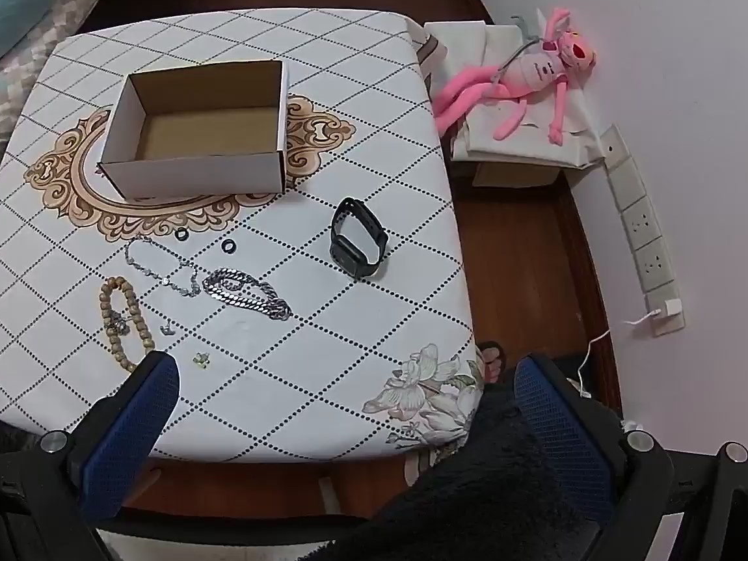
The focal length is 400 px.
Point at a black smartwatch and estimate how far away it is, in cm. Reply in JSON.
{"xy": [348, 254], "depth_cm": 34.4}
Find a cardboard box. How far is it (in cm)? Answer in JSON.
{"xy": [196, 131], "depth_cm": 41.4}
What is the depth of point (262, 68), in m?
0.381
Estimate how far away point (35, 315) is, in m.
0.317
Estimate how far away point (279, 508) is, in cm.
62.3
